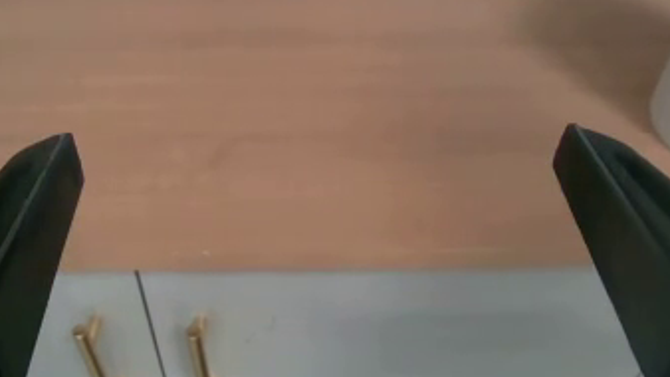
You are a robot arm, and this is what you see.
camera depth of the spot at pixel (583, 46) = 57.5 centimeters.
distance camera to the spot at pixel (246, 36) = 57.0 centimeters.
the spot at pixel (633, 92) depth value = 52.5 centimeters.
